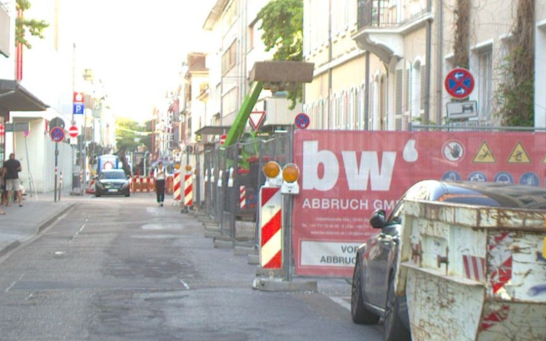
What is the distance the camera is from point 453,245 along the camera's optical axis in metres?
14.2

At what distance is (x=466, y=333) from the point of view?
45.4 ft

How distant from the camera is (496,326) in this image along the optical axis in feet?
42.0

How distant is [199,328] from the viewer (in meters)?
19.3

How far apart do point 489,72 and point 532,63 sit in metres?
4.59

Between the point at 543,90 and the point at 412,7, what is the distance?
755 inches

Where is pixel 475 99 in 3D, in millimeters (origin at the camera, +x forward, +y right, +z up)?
(41661, 3867, 1346)

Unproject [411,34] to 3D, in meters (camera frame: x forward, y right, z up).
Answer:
(53.54, 3.41, 3.34)

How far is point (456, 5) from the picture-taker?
48.5m

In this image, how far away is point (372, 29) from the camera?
66.1 m

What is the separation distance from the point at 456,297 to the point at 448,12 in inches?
1372

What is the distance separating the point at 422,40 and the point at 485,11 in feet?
31.1

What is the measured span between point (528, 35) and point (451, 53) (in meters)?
12.0

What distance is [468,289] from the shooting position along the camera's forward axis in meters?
13.5

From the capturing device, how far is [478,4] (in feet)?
145

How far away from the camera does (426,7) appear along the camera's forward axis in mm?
55037

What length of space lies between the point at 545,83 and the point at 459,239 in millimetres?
23504

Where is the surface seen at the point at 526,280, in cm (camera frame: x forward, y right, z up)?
(1259, 147, -64)
